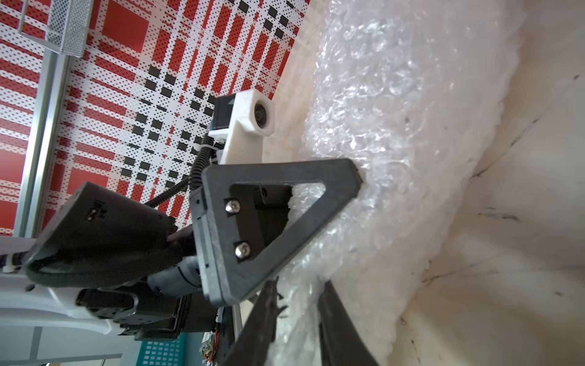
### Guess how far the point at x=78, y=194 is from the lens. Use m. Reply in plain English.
The z-distance from the camera to the point at x=78, y=194 is 0.130 m.

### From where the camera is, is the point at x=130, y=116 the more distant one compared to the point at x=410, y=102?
Yep.

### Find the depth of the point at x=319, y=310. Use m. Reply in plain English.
The scene depth at the point at x=319, y=310 is 0.081 m.

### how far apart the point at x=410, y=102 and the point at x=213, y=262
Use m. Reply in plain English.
Measured in 3D, the distance from the point at x=410, y=102 to the point at x=213, y=262 is 0.115 m.

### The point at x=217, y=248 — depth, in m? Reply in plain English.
The point at x=217, y=248 lies at roughly 0.102 m from the camera.

